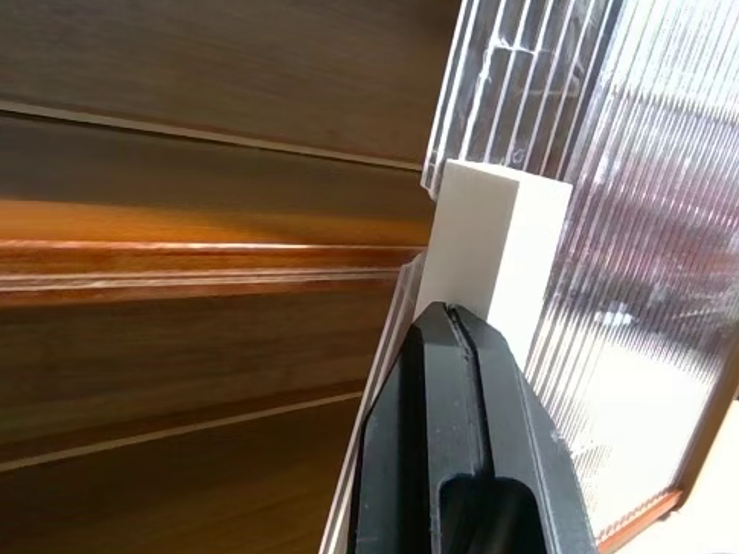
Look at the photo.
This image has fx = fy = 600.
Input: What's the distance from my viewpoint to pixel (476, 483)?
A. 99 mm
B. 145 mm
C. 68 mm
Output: C
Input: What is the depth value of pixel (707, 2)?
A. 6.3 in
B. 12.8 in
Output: A
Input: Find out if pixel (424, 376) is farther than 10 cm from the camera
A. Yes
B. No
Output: B
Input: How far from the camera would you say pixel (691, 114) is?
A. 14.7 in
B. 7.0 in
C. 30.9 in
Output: B
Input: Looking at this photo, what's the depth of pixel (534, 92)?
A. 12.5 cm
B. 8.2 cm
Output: A
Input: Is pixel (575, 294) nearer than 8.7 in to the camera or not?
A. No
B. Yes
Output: B
